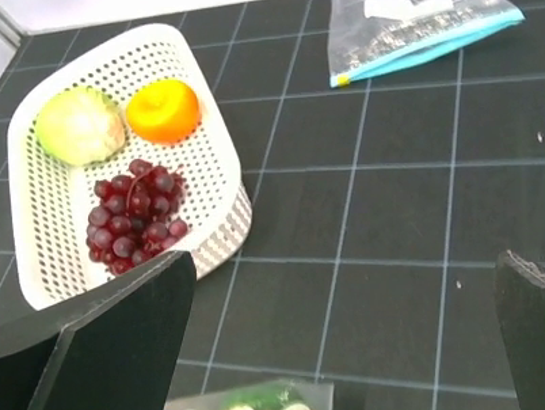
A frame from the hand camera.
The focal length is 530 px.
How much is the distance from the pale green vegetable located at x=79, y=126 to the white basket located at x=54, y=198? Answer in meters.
0.089 meters.
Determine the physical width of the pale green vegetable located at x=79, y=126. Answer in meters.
0.096 meters.
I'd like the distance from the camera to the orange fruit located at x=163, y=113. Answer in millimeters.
615 millimeters.
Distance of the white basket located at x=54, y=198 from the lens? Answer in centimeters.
61.8 centimeters.
